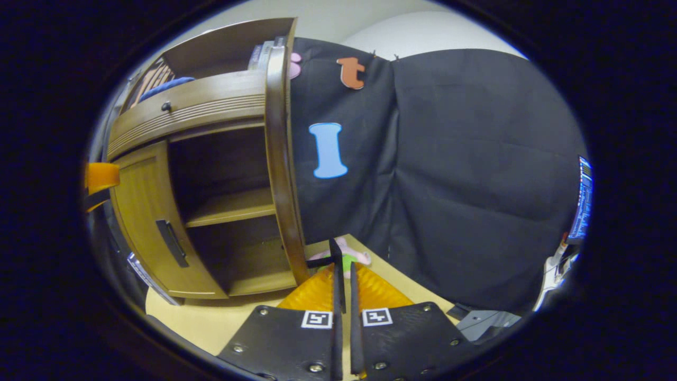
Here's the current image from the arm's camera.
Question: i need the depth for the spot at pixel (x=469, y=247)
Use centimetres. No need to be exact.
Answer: Maybe 65 cm.

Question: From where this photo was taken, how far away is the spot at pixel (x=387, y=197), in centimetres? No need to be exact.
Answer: 107 cm from the camera.

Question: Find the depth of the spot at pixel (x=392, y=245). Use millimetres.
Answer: Roughly 1202 mm.

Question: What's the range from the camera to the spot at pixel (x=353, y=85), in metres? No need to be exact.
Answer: Roughly 0.77 m.

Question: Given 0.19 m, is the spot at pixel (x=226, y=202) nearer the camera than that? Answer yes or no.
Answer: no

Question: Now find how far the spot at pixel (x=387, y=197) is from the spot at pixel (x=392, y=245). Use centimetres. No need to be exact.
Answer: Roughly 46 cm.

